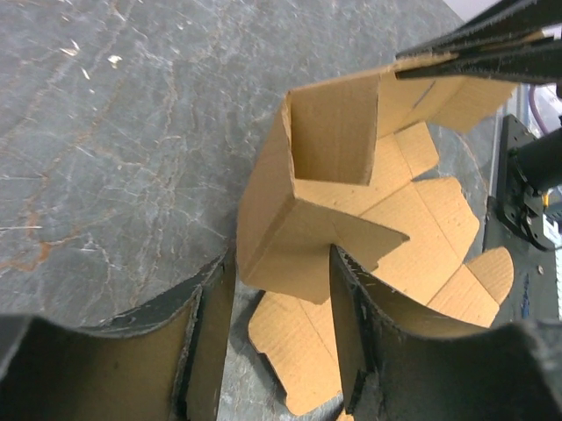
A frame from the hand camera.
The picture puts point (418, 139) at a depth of 34.9 centimetres.
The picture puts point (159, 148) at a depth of 21.8 centimetres.
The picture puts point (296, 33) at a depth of 33.1 centimetres.
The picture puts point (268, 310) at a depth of 20.7 centimetres.
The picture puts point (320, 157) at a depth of 13.9 centimetres.
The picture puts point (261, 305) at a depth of 20.6 centimetres.
